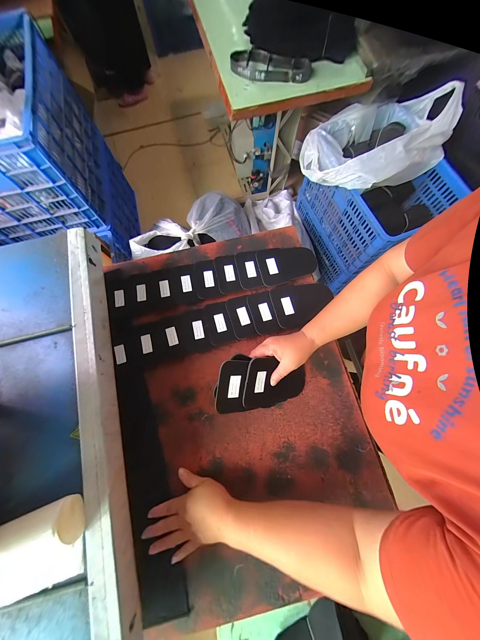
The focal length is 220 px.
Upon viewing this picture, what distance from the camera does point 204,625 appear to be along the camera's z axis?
1.172 feet

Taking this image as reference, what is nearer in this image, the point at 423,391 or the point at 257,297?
the point at 423,391

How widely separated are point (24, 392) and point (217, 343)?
0.319 metres

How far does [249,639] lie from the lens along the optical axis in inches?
16.25

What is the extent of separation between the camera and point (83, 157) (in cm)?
91.4

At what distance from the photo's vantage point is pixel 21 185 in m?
0.739

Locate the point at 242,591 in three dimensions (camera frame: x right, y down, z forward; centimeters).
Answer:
(0.4, 46.3, 37.0)

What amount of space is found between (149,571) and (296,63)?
134.4 cm

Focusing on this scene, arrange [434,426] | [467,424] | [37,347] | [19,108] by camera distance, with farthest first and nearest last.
[19,108]
[37,347]
[434,426]
[467,424]

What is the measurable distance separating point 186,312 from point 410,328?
1.289ft

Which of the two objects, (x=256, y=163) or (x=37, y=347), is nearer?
(x=37, y=347)

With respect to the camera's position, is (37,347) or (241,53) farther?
(241,53)

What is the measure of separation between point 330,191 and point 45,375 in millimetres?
1154

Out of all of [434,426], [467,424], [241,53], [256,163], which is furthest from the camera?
[256,163]

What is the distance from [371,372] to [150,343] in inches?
16.15

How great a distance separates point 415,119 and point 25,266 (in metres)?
1.417

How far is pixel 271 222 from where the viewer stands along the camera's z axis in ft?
4.290

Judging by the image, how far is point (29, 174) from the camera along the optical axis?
0.713 m

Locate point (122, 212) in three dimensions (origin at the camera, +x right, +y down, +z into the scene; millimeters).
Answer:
(-667, -614, 1234)

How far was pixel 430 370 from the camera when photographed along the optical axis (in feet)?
0.760

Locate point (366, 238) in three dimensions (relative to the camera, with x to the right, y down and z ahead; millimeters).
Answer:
(504, -327, 866)

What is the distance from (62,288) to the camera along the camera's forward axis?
1.227 feet

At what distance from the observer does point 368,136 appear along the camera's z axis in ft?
3.123
